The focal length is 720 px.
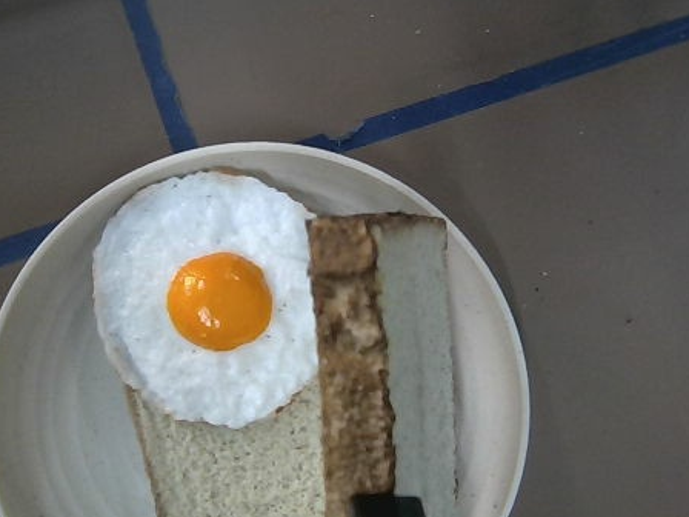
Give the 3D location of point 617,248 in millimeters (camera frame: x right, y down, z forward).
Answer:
(115, -4, 303)

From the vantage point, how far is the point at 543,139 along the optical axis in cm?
29.9

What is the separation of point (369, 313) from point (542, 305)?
0.161 meters

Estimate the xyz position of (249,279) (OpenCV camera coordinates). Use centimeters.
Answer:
(-3.4, 0.7, 25.3)

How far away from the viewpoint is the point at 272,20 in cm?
28.6

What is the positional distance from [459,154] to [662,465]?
0.159 meters

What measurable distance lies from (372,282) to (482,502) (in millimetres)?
154

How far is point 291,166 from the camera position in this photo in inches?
10.44

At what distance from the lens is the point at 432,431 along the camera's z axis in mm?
195

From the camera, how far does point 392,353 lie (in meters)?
0.163

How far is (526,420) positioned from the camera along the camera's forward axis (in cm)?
26.9

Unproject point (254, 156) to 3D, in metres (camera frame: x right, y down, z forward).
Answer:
(-0.033, -0.037, 0.259)

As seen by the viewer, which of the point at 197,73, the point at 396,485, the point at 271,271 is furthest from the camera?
the point at 197,73

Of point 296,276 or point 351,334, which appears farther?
point 296,276

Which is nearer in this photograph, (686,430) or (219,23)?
(219,23)

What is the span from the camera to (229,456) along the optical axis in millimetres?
264

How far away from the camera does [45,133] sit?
0.904 ft

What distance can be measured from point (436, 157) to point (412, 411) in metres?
0.144

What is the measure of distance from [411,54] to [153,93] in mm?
104

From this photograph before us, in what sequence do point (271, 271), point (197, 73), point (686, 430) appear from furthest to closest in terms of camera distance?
1. point (686, 430)
2. point (197, 73)
3. point (271, 271)

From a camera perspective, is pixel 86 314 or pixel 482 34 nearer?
pixel 86 314

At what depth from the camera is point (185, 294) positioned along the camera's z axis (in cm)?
25.0
